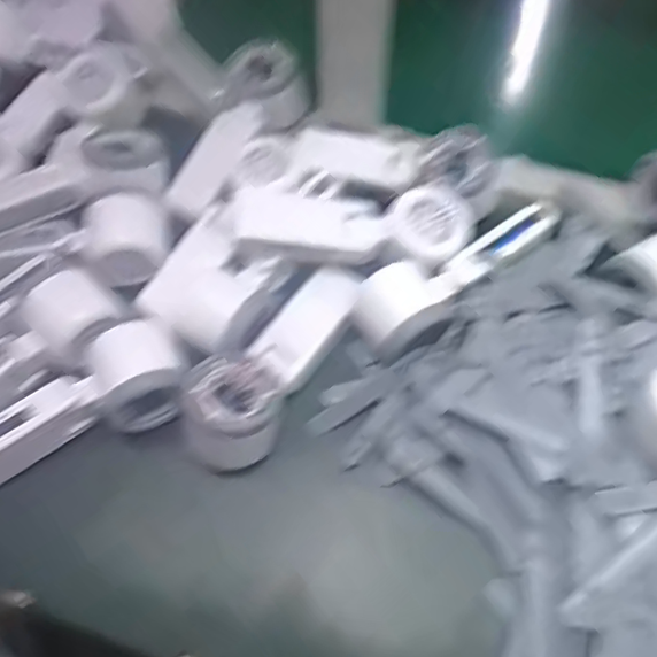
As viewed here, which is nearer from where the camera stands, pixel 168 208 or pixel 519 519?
pixel 519 519

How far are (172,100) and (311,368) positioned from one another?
30.0 cm

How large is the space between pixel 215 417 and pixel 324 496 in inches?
3.84

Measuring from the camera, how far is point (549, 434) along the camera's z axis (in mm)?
403

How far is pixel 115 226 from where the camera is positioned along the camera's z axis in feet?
1.554

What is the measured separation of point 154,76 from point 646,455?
0.480m

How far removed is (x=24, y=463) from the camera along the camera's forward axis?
16.69 inches

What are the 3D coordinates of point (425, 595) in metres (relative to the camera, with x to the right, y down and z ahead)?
(0.060, 0.164, 0.406)

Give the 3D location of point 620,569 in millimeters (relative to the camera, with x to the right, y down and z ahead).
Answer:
(168, 138, 378)

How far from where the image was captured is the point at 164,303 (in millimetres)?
468

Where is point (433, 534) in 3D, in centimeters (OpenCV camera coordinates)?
(6.6, 13.0, 41.5)

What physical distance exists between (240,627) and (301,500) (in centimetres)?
8.5

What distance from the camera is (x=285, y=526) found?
434mm

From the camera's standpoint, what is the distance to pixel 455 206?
0.467 metres

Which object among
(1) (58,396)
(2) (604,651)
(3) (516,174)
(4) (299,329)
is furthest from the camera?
(3) (516,174)

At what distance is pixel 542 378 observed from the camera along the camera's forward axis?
1.381 feet

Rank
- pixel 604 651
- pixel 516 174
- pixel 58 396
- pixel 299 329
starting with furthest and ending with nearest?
pixel 516 174 → pixel 299 329 → pixel 58 396 → pixel 604 651

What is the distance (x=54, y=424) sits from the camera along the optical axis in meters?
0.415

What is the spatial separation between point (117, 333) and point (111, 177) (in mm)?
124

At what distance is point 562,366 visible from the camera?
0.426 meters

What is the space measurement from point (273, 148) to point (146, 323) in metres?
0.168

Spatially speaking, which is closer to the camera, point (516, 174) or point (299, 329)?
point (299, 329)

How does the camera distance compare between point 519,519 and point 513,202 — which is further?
point 513,202
